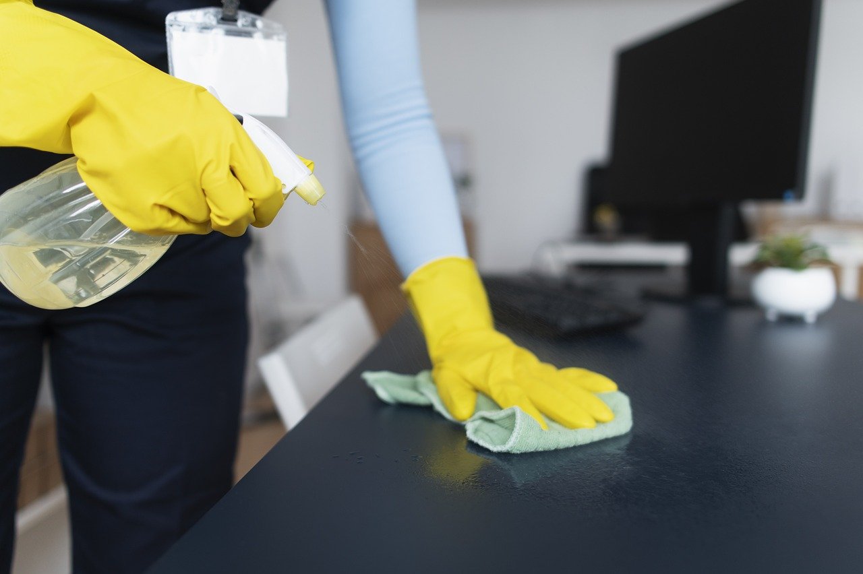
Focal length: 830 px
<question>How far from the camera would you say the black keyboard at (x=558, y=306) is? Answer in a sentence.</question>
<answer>Relative to the camera, the black keyboard at (x=558, y=306) sits at a depth of 1157 mm.</answer>
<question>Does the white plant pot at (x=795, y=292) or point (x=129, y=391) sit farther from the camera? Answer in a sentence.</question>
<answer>In terms of distance to the camera, between the white plant pot at (x=795, y=292) and point (x=129, y=391) the larger belongs to the white plant pot at (x=795, y=292).</answer>
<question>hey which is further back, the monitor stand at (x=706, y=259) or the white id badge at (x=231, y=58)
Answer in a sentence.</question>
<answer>When the monitor stand at (x=706, y=259) and the white id badge at (x=231, y=58) are compared by camera distance, the farther is the monitor stand.</answer>
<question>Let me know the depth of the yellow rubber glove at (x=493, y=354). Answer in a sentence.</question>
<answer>From the lens, the yellow rubber glove at (x=493, y=354) is about 803 mm away.</answer>
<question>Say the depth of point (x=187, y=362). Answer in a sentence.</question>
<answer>The estimated depth of point (x=187, y=362) from the camera is 906 mm.</answer>
